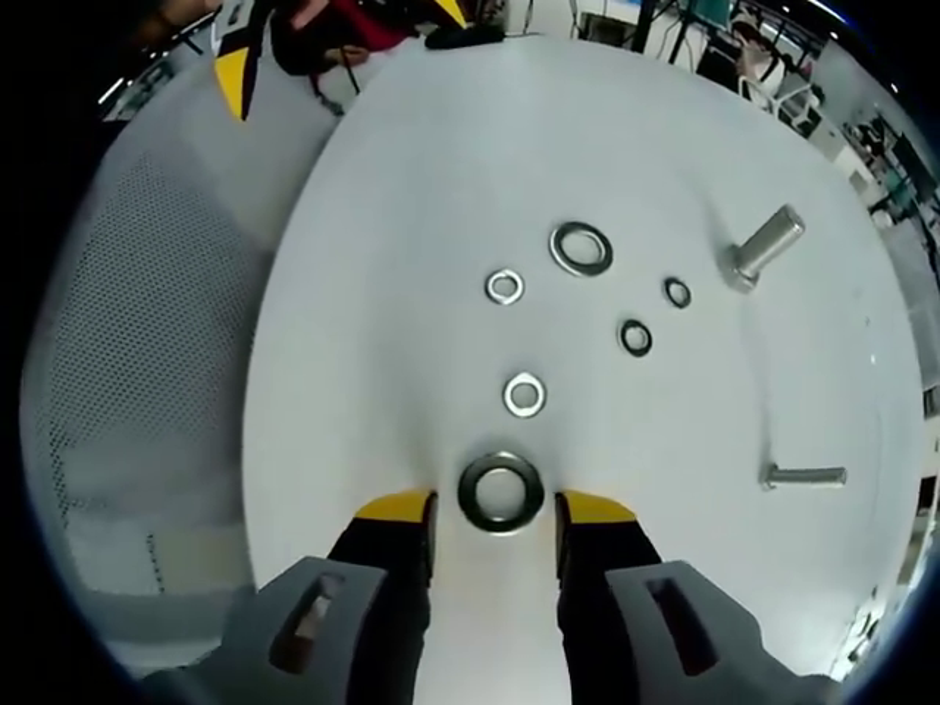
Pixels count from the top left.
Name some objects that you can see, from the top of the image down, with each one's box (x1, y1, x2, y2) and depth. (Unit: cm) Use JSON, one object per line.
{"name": "metal washer", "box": [549, 222, 612, 278], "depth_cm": 15.3}
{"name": "metal washer", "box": [502, 372, 546, 419], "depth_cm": 13.3}
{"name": "black rubber ring", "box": [458, 452, 545, 535], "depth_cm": 12.0}

